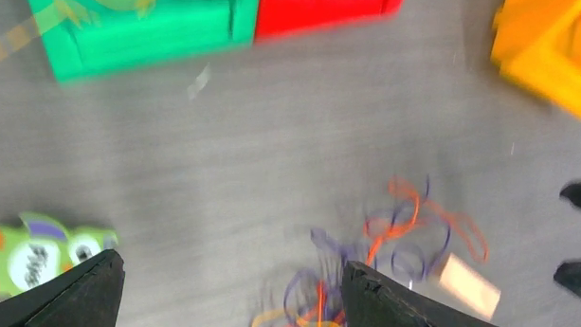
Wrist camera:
The small tan wooden block near (x=462, y=281) sits 0.284 m from the gripper's fingertips.
The remaining forward travel before the fingers are even with the green block near (x=199, y=21) is 0.153 m.
Relative to the gripper, the green block near (x=199, y=21) is on the left.
